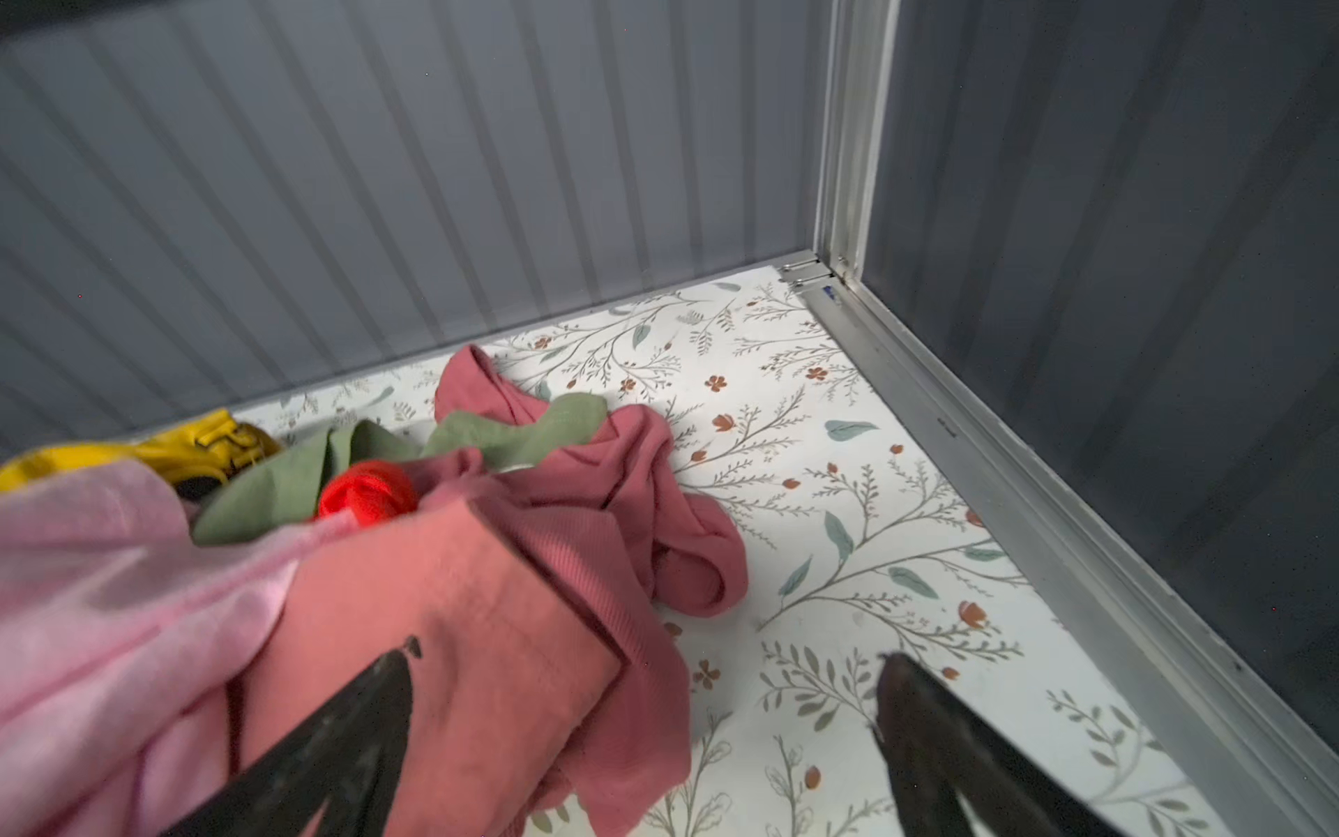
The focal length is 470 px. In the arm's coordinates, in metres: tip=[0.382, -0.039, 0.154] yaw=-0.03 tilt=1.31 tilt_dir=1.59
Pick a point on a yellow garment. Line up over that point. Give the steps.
Yellow garment: at (206, 448)
Where the gripper would land: (697, 821)
Error right in the image ≈ -0.281 m
Error up in the image ≈ 0.164 m
Image right, in the arm's axes = (cos(yaw), sin(yaw)) = (cos(-0.03), sin(-0.03)) = (1.000, -0.030)
Image up, in the arm's axes = (-sin(yaw), cos(yaw)) = (0.030, 1.000)
Move = error right · image right + error up · image up = -0.281 · (1.000, -0.030) + 0.164 · (0.030, 1.000) = (-0.276, 0.172) m
Target = tip + move = (0.382, -0.039) + (-0.276, 0.172) = (0.106, 0.133) m
Length of the move = √((-0.276)² + 0.172²) = 0.325 m
Lined up already (within 0.02 m)? 0.325 ≥ 0.02, so no
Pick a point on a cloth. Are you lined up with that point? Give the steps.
Cloth: at (356, 608)
Where the gripper would land: (697, 821)
Error right in the image ≈ -0.093 m
Error up in the image ≈ 0.033 m
Image right, in the arm's axes = (cos(yaw), sin(yaw)) = (cos(-0.03), sin(-0.03)) = (1.000, -0.030)
Image up, in the arm's axes = (-sin(yaw), cos(yaw)) = (0.030, 1.000)
Move = error right · image right + error up · image up = -0.093 · (1.000, -0.030) + 0.033 · (0.030, 1.000) = (-0.092, 0.036) m
Target = tip + move = (0.382, -0.039) + (-0.092, 0.036) = (0.290, -0.003) m
Length of the move = √((-0.092)² + 0.036²) = 0.099 m
Lined up (within 0.02 m)? 0.099 ≥ 0.02, so no
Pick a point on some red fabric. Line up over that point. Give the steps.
Red fabric: at (374, 489)
Where the gripper would land: (697, 821)
Error right in the image ≈ -0.120 m
Error up in the image ≈ 0.089 m
Image right, in the arm's axes = (cos(yaw), sin(yaw)) = (cos(-0.03), sin(-0.03)) = (1.000, -0.030)
Image up, in the arm's axes = (-sin(yaw), cos(yaw)) = (0.030, 1.000)
Move = error right · image right + error up · image up = -0.120 · (1.000, -0.030) + 0.089 · (0.030, 1.000) = (-0.117, 0.093) m
Target = tip + move = (0.382, -0.039) + (-0.117, 0.093) = (0.265, 0.054) m
Length of the move = √((-0.117)² + 0.093²) = 0.149 m
Lined up already (within 0.02 m)? 0.149 ≥ 0.02, so no
